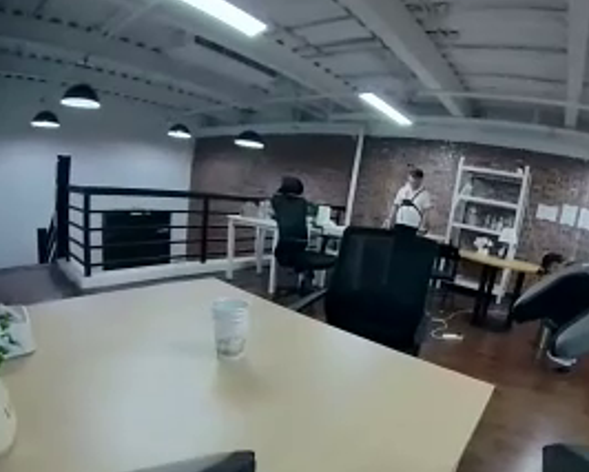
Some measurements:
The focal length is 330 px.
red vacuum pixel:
not in frame
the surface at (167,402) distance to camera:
0.48 metres
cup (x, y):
(229,329)
